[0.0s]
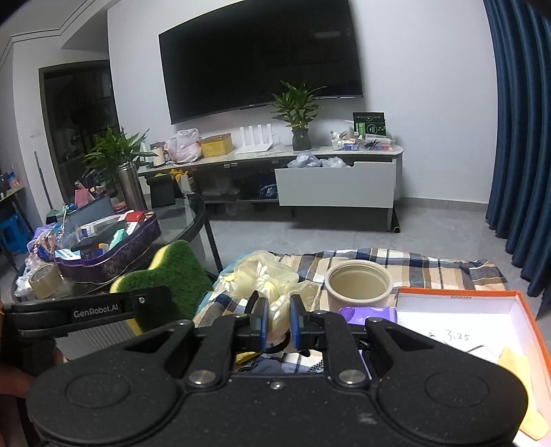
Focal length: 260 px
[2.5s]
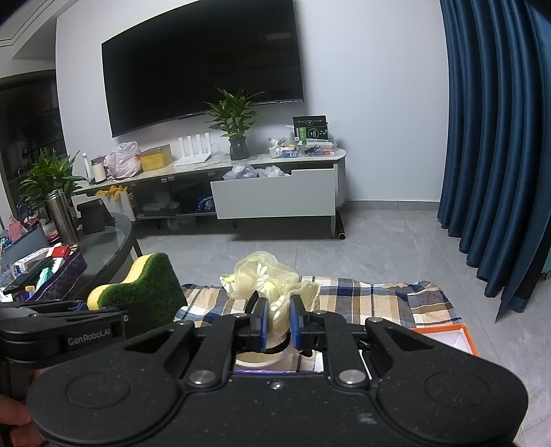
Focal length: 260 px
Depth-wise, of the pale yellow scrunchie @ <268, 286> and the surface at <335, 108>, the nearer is the pale yellow scrunchie @ <268, 286>.
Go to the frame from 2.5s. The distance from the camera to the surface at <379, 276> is 110cm.
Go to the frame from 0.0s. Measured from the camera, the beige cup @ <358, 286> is 35cm away.
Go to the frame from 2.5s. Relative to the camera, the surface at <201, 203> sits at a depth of 147cm.
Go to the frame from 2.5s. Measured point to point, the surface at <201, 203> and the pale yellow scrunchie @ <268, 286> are 141cm apart.
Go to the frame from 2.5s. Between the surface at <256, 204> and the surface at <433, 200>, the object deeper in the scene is the surface at <433, 200>.
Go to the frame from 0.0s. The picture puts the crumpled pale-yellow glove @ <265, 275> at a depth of 16cm.
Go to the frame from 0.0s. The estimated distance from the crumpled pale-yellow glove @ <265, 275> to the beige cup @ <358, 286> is 23cm.
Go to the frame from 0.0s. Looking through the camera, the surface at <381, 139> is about 131cm away.
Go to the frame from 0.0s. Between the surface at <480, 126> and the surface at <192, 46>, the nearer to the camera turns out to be the surface at <480, 126>.
